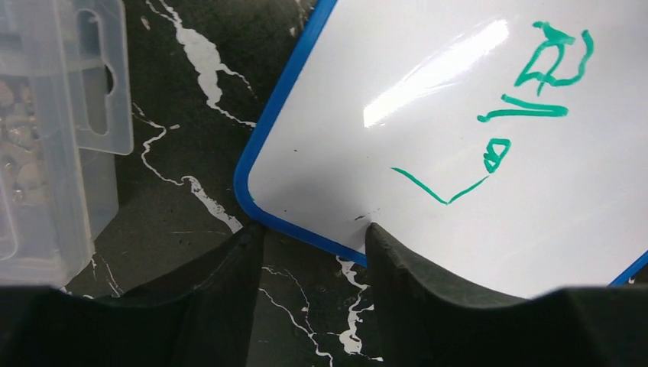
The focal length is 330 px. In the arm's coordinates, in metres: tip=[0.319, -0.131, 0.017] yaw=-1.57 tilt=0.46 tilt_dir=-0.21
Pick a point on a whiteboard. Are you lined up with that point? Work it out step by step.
Whiteboard: pixel (453, 126)
Spot straight below the gripper: (312, 223)
Gap right in the image ~ 0.059 m
Gap up in the image ~ 0.044 m
Image right, in the arm's axes = (cos(yaw), sin(yaw)) = (cos(-1.57), sin(-1.57)) = (0.001, -1.000)
Image up, in the arm's axes = (-sin(yaw), cos(yaw)) = (1.000, 0.001)
Move = gap right * image right + gap up * image up = 0.059 * (0.001, -1.000) + 0.044 * (1.000, 0.001) = (0.044, -0.059) m
New position = tip + move = (0.319, -0.131) + (0.044, -0.059) = (0.363, -0.190) m
Distance to move = sqrt(0.044**2 + (-0.059)**2) = 0.074 m
Lined up (within 0.02 m)? 0.074 >= 0.02, so no
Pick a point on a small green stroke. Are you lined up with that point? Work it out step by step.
Small green stroke: pixel (403, 172)
Spot straight below the gripper: (312, 223)
Gap right in the image ~ 0.040 m
Gap up in the image ~ 0.024 m
Image right, in the arm's axes = (cos(yaw), sin(yaw)) = (cos(-1.57), sin(-1.57)) = (0.001, -1.000)
Image up, in the arm's axes = (-sin(yaw), cos(yaw)) = (1.000, 0.001)
Move = gap right * image right + gap up * image up = 0.040 * (0.001, -1.000) + 0.024 * (1.000, 0.001) = (0.024, -0.040) m
New position = tip + move = (0.319, -0.131) + (0.024, -0.040) = (0.343, -0.171) m
Distance to move = sqrt(0.024**2 + (-0.040)**2) = 0.047 m
Lined up (within 0.02 m)? 0.047 >= 0.02, so no
